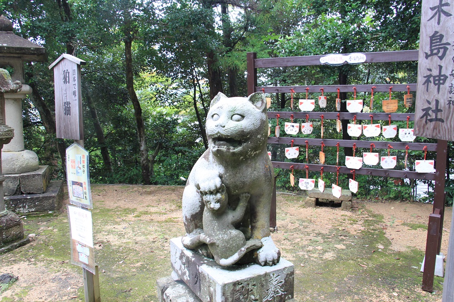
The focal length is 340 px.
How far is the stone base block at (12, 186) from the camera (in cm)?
588.7
